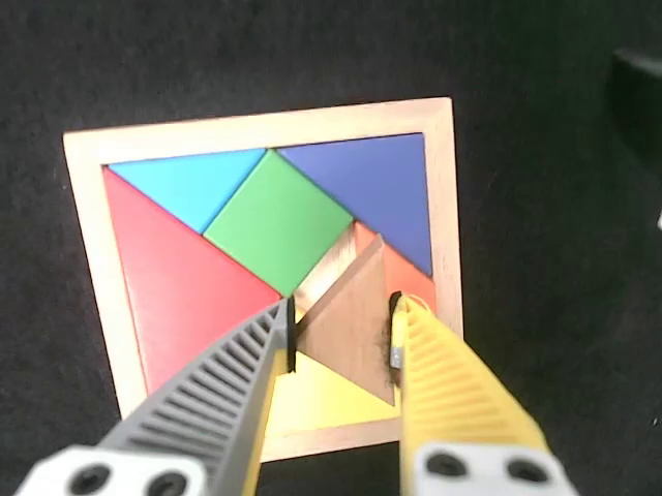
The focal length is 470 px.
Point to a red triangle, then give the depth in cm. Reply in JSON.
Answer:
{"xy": [181, 295], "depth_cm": 15.7}

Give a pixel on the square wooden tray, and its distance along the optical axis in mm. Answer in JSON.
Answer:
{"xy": [259, 129], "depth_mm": 152}

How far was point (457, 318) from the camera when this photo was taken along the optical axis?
0.562ft

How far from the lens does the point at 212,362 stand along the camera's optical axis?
10.2cm

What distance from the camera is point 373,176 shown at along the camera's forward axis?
0.513 ft

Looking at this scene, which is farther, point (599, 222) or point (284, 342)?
point (599, 222)

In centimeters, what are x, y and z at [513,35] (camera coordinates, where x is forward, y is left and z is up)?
(15.6, -6.4, 6.8)

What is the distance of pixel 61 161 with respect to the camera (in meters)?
0.15

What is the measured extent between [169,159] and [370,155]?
2.55 inches

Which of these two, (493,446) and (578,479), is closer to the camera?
(493,446)

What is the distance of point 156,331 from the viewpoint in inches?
6.23

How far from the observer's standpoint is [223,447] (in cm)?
7.9

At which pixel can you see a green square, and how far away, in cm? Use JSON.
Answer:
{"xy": [277, 219], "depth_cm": 15.7}

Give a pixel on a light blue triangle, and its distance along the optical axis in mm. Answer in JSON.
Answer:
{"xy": [191, 186], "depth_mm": 151}

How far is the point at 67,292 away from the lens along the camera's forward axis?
0.16 meters

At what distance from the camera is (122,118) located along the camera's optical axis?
0.485ft

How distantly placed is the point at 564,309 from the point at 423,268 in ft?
0.20

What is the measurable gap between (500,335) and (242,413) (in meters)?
0.12

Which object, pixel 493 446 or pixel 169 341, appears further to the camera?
pixel 169 341

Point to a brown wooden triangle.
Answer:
[352, 336]

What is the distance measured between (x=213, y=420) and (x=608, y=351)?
0.536 feet

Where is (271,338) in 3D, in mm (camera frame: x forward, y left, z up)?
(112, 12, -23)
